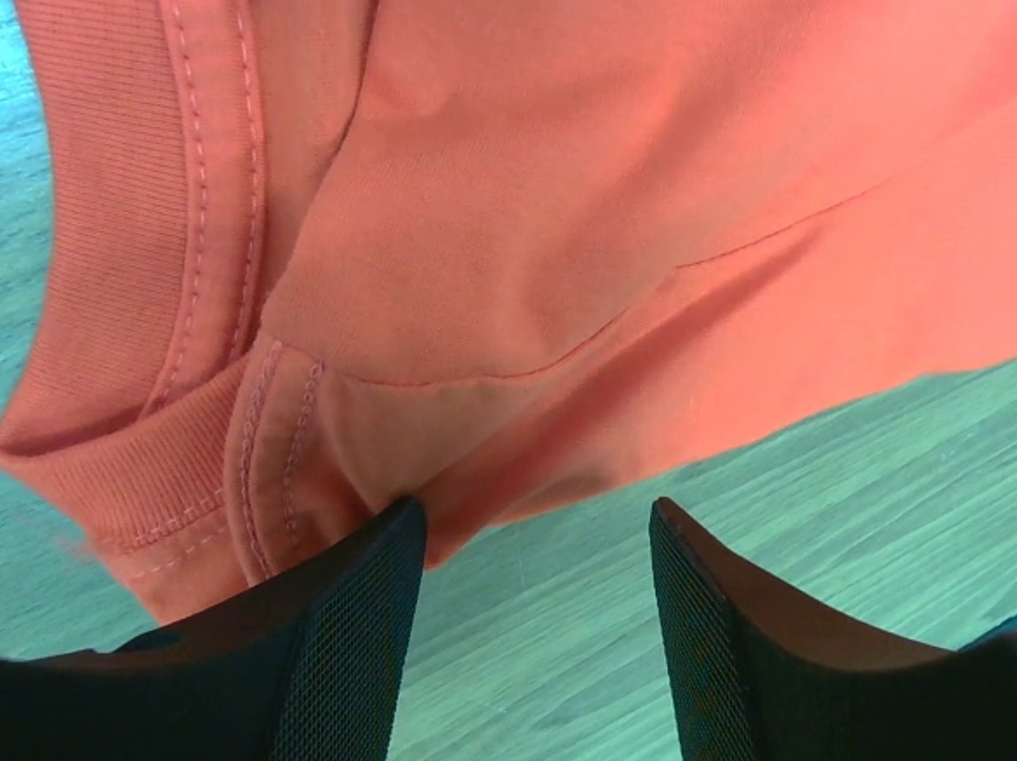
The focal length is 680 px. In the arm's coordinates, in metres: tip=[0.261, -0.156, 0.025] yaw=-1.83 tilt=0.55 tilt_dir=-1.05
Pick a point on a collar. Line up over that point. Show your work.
Collar: pixel (122, 261)
Where the gripper would land: (520, 495)
Offset right in the picture ~ -0.065 m
Offset up in the picture ~ 0.060 m
Picture right, in the arm's axes = (cos(yaw), sin(yaw)) = (cos(-1.83), sin(-1.83)) = (-0.256, -0.967)
Picture up, in the arm's axes = (-sin(yaw), cos(yaw)) = (0.967, -0.256)
Move = offset right * picture right + offset up * picture up = -0.065 * (-0.256, -0.967) + 0.060 * (0.967, -0.256) = (0.075, 0.047) m
Target = tip + move = (0.261, -0.156) + (0.075, 0.047) = (0.336, -0.109) m
Distance to move = sqrt(0.075**2 + 0.047**2) = 0.089 m
Already lined up (within 0.02 m)? 0.089 >= 0.02, so no
